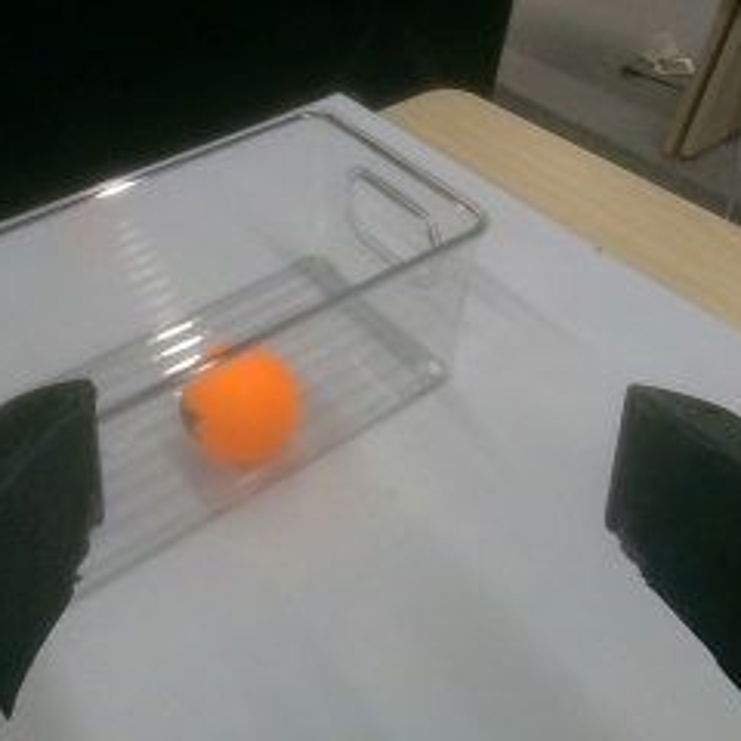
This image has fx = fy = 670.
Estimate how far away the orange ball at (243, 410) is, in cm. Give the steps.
Real span ≈ 4.0 cm
Opposite edges: (192, 441), (293, 381)
Span in the image = √((293 - 192)² + (441 - 381)²) = 117 px
Depth = focal length · real span / span in the image = 670 · 4.0 / 117 = 22.9 cm
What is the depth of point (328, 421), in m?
0.249
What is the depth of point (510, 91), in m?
1.827
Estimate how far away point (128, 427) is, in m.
0.173
